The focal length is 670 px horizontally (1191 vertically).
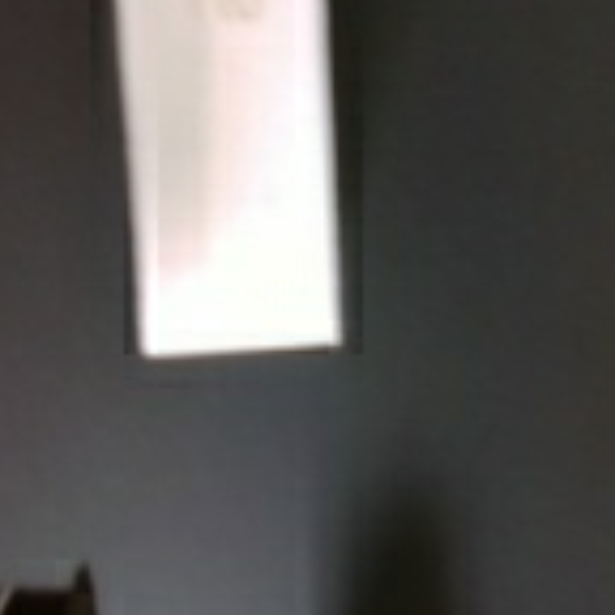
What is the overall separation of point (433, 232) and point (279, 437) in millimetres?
39

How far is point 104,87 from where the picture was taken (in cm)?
13.4

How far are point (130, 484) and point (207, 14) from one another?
0.211 feet

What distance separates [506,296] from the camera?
13.5 cm

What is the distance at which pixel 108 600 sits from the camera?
0.14m

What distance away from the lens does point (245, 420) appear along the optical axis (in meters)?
0.14

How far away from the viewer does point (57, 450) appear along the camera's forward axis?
0.464ft

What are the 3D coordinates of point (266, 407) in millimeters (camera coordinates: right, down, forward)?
(-8, 12, 139)

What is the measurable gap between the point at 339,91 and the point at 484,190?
0.03 m

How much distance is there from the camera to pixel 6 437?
0.464 ft

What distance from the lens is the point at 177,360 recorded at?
13.9 cm

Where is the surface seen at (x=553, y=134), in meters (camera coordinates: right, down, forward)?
(0.048, -0.019, 0.131)

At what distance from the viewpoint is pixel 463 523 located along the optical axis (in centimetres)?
14.0

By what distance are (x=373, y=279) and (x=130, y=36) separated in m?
0.06

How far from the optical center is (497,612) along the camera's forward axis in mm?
142

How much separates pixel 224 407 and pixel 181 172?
4.3 cm

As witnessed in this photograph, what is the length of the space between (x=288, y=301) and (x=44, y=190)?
60 mm

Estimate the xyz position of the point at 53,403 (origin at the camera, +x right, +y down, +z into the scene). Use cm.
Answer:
(-5.2, 1.1, 14.0)
